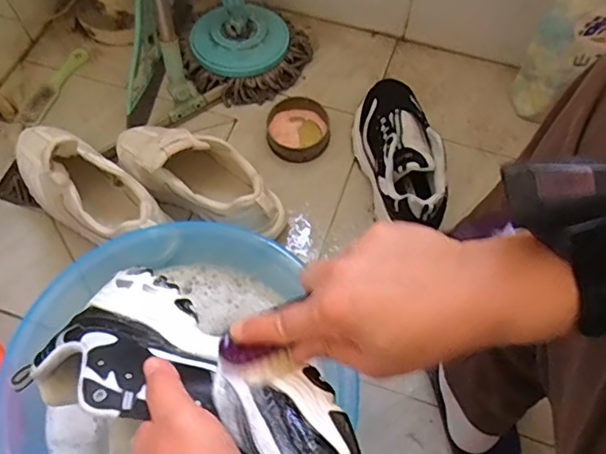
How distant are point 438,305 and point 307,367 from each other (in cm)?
10.6

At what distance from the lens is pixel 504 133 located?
2.741ft

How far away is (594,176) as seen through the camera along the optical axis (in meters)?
0.250

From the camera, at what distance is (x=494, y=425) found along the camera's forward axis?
578 mm

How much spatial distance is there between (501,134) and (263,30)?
1.350 ft

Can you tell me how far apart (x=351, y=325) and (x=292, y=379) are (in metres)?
0.073

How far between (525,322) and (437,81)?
67.2 cm

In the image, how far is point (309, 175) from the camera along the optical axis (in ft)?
2.791

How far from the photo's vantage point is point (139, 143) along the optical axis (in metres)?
0.774

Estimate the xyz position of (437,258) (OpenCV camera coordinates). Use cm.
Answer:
(7.8, 1.8, 31.3)

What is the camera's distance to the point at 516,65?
0.869 m

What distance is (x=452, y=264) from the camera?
0.307m

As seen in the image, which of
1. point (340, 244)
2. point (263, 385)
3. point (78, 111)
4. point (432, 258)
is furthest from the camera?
point (78, 111)

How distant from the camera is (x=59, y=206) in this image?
2.401 ft

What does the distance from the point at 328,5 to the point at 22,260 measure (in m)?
0.642

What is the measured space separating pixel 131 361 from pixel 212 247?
32.3 centimetres

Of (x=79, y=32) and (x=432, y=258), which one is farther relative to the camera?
(x=79, y=32)

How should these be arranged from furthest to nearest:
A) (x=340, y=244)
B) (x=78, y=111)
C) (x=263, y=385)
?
1. (x=78, y=111)
2. (x=340, y=244)
3. (x=263, y=385)

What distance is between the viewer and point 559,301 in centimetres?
27.3

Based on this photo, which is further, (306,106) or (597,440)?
(306,106)

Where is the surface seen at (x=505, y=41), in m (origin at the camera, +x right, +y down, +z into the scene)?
(0.319, -0.293, 0.852)

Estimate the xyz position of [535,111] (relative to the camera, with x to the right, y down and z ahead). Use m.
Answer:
(0.360, -0.180, 0.839)
